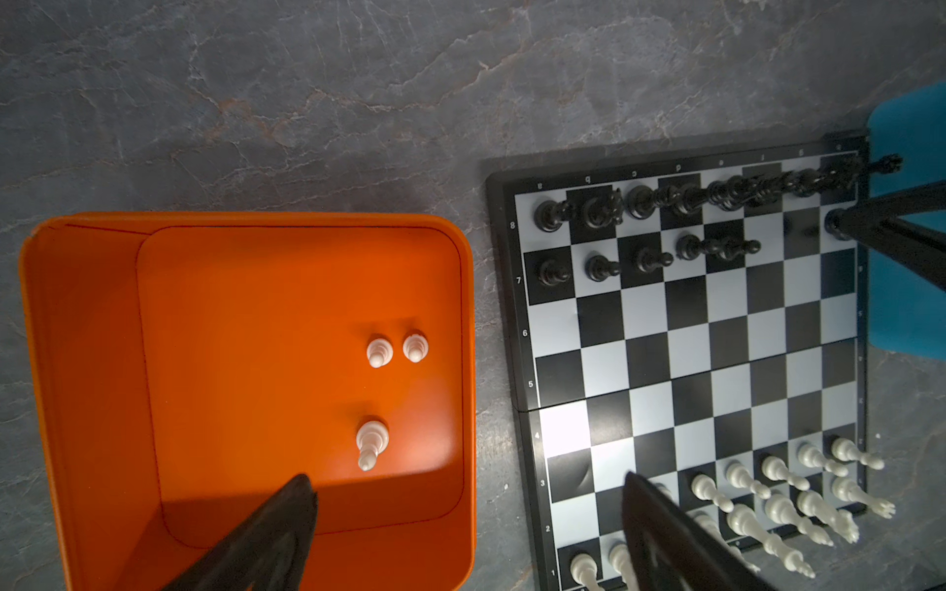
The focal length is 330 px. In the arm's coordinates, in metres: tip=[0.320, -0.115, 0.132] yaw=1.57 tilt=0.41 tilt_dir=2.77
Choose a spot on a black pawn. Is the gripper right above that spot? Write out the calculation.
Black pawn: at (599, 267)
Going straight down, the gripper lands at: (436, 367)
Offset right in the picture ~ 0.098 m
Offset up in the picture ~ 0.060 m
Picture right, in the arm's axes = (cos(yaw), sin(yaw)) = (cos(1.57), sin(1.57)) = (0.001, 1.000)
Picture up, in the arm's axes = (-sin(yaw), cos(yaw)) = (-1.000, 0.001)
Move = offset right * picture right + offset up * picture up = 0.098 * (0.001, 1.000) + 0.060 * (-1.000, 0.001) = (-0.060, 0.098) m
Goal = tip + move = (0.320, -0.115) + (-0.060, 0.098) = (0.260, -0.017) m
Length of the move = sqrt((-0.060)**2 + 0.098**2) = 0.115 m
Lined up (within 0.02 m)? 0.115 >= 0.02, so no
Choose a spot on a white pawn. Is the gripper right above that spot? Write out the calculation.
White pawn: at (744, 524)
Going straight down, the gripper lands at: (436, 367)
Offset right in the picture ~ 0.217 m
Offset up in the picture ~ -0.110 m
Picture right, in the arm's axes = (cos(yaw), sin(yaw)) = (cos(1.57), sin(1.57)) = (0.001, 1.000)
Picture up, in the arm's axes = (-sin(yaw), cos(yaw)) = (-1.000, 0.001)
Move = offset right * picture right + offset up * picture up = 0.217 * (0.001, 1.000) + (-0.110) * (-1.000, 0.001) = (0.110, 0.217) m
Goal = tip + move = (0.320, -0.115) + (0.110, 0.217) = (0.430, 0.102) m
Length of the move = sqrt(0.110**2 + 0.217**2) = 0.243 m
Lined up (within 0.02 m)? 0.243 >= 0.02, so no
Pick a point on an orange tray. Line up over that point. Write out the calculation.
Orange tray: at (205, 323)
Going straight down, the gripper lands at: (436, 367)
Offset right in the picture ~ -0.133 m
Offset up in the picture ~ 0.031 m
Picture right, in the arm's axes = (cos(yaw), sin(yaw)) = (cos(1.57), sin(1.57)) = (0.001, 1.000)
Picture up, in the arm's axes = (-sin(yaw), cos(yaw)) = (-1.000, 0.001)
Move = offset right * picture right + offset up * picture up = -0.133 * (0.001, 1.000) + 0.031 * (-1.000, 0.001) = (-0.031, -0.133) m
Goal = tip + move = (0.320, -0.115) + (-0.031, -0.133) = (0.289, -0.248) m
Length of the move = sqrt((-0.031)**2 + (-0.133)**2) = 0.137 m
Lined up to begin with (within 0.02 m)? 0.137 >= 0.02, so no
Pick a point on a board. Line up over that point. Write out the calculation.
Board: at (678, 370)
Going straight down, the gripper lands at: (436, 367)
Offset right in the picture ~ 0.165 m
Offset up in the picture ~ -0.005 m
Picture right, in the arm's axes = (cos(yaw), sin(yaw)) = (cos(1.57), sin(1.57)) = (0.001, 1.000)
Picture up, in the arm's axes = (-sin(yaw), cos(yaw)) = (-1.000, 0.001)
Move = offset right * picture right + offset up * picture up = 0.165 * (0.001, 1.000) + (-0.005) * (-1.000, 0.001) = (0.005, 0.165) m
Goal = tip + move = (0.320, -0.115) + (0.005, 0.165) = (0.325, 0.050) m
Length of the move = sqrt(0.005**2 + 0.165**2) = 0.165 m
Lined up to begin with (within 0.02 m)? 0.165 >= 0.02, so no
